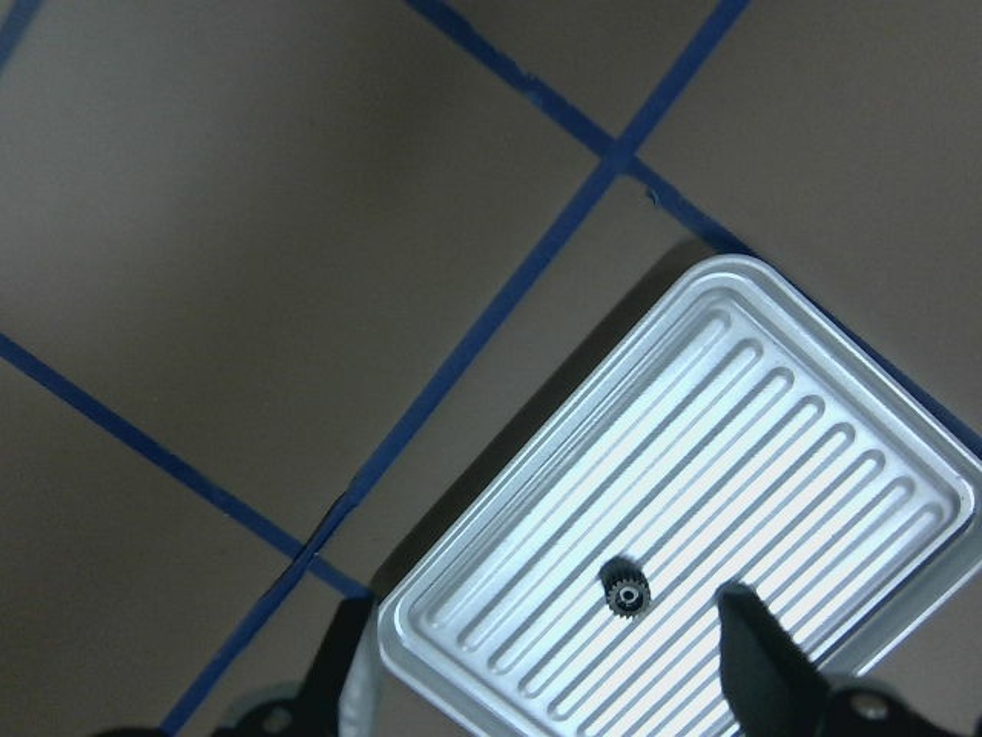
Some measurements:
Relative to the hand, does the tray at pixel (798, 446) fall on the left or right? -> right
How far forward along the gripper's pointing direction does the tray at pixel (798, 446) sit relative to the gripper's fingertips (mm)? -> 167 mm
